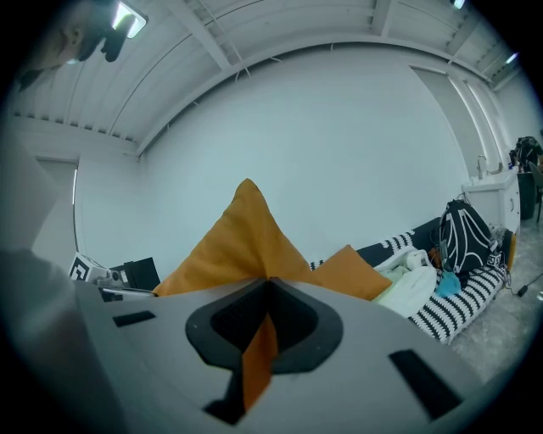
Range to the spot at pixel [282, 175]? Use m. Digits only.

0.962

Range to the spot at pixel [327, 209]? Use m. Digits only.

0.887

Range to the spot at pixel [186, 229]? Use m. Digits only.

1.221

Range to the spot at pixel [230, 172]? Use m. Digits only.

1.077

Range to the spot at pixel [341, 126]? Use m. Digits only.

0.826

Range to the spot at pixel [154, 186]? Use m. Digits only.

1.395

